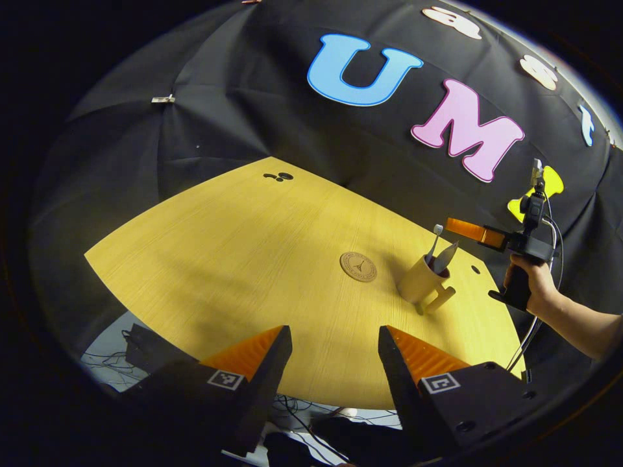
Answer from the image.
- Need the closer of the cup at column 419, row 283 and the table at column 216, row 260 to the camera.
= table
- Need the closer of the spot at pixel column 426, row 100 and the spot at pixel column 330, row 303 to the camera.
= spot at pixel column 330, row 303
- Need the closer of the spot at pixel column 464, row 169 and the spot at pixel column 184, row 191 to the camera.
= spot at pixel column 184, row 191
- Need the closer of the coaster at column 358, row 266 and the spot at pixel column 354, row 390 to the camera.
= spot at pixel column 354, row 390
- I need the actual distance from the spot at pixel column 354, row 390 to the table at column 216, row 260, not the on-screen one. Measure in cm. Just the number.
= 30.8
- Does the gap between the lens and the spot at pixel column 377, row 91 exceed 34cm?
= Yes.
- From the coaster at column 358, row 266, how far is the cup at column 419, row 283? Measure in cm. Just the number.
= 13.7
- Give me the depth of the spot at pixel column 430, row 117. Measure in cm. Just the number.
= 47.7
